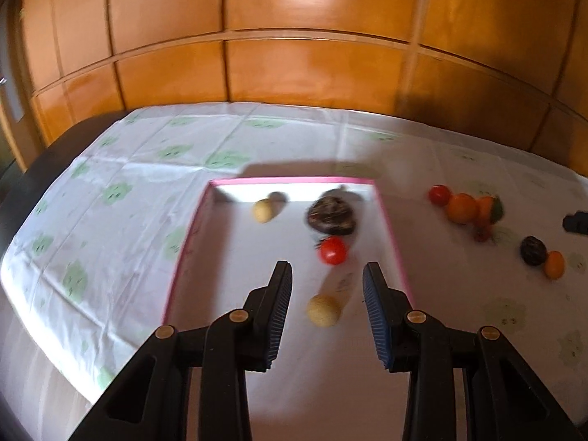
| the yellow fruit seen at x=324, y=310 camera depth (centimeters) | 17 |
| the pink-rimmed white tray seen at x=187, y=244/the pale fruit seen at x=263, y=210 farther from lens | pale fruit |
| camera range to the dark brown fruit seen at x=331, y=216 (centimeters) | 24 |
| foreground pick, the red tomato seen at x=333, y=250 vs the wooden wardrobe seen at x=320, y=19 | red tomato |
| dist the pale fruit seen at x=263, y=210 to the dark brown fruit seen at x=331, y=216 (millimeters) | 68 |
